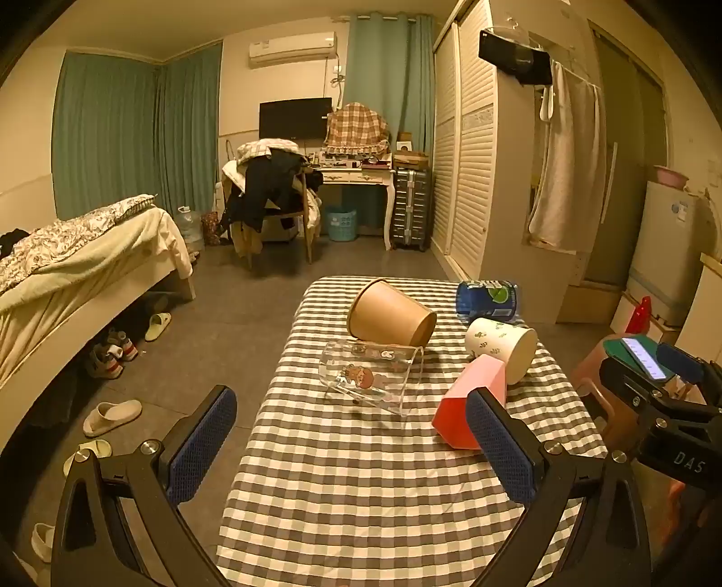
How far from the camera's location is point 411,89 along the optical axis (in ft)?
6.52

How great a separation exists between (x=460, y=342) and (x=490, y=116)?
1334 mm

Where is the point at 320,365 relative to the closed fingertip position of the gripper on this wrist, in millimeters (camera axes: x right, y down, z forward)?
(-37, 35, 207)

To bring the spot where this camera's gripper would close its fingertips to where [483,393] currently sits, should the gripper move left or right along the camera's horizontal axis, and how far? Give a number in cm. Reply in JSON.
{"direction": "right", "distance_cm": 5.2}

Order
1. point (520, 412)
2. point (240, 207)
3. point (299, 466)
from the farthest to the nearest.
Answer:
point (240, 207)
point (520, 412)
point (299, 466)

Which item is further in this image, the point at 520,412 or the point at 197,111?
the point at 197,111

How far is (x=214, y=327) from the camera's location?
1.31 m

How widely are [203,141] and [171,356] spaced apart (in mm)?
2677

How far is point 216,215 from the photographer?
99.73 inches

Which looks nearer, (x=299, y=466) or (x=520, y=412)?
(x=299, y=466)

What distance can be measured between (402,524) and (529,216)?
54.44 inches

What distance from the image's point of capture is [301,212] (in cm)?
184.4

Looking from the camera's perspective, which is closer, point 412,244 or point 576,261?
point 576,261

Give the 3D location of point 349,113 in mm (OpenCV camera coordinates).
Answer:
(-14, -1815, 2117)

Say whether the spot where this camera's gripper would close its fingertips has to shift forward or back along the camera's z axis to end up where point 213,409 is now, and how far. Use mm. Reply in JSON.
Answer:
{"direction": "back", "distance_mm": 45}

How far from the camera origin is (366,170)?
208.6cm

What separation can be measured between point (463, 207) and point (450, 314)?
1457 mm

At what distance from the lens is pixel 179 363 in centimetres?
105.0

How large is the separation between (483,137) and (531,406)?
1479mm

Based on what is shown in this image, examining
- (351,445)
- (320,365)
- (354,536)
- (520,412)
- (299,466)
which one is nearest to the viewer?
(354,536)

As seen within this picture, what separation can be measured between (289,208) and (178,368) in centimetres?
127.4

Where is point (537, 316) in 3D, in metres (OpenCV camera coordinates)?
(1.080, 0.040, 1.347)

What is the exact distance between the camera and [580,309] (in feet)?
4.30

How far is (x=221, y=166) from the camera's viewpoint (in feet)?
8.41

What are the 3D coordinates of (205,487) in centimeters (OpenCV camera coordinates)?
(-41.4, 50.8, 59.1)

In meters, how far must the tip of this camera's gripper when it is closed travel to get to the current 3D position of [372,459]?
0.14

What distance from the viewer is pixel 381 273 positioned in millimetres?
1935
